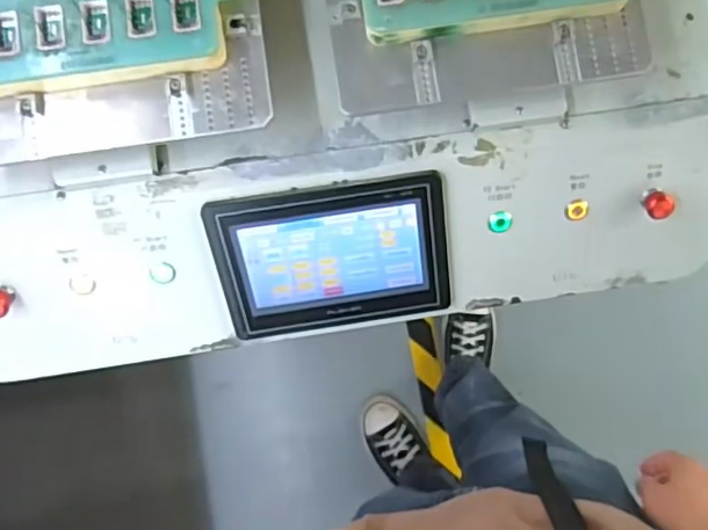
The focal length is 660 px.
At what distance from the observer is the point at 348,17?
48.9 cm

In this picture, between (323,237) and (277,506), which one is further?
(277,506)

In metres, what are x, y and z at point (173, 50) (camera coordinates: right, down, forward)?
(-0.129, -0.155, 0.468)

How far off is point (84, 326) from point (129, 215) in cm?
12.5

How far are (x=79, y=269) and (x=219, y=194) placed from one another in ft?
0.478

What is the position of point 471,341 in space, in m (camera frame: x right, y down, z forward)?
(0.230, 0.145, 1.274)

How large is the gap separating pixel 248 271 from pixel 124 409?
2.928 feet

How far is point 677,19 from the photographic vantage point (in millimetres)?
542

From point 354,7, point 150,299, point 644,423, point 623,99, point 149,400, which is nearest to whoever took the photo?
point 354,7

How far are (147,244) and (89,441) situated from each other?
910 millimetres

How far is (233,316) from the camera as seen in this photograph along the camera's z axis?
61.6 centimetres

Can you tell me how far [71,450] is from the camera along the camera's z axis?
1.331 metres

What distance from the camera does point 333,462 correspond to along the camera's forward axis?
137.0cm

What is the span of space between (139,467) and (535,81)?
1164 mm

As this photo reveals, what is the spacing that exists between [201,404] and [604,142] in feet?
3.436

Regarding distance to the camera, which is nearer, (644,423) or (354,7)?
(354,7)

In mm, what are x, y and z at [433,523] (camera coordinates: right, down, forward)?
(64, 203, 531)

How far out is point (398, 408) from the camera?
128.7 cm

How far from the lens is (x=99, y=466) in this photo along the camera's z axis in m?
1.343

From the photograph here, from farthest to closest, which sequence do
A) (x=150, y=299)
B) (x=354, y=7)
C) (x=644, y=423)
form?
1. (x=644, y=423)
2. (x=150, y=299)
3. (x=354, y=7)

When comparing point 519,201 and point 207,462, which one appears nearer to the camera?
point 519,201

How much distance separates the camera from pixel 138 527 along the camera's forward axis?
4.415 ft

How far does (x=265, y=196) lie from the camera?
21.73 inches
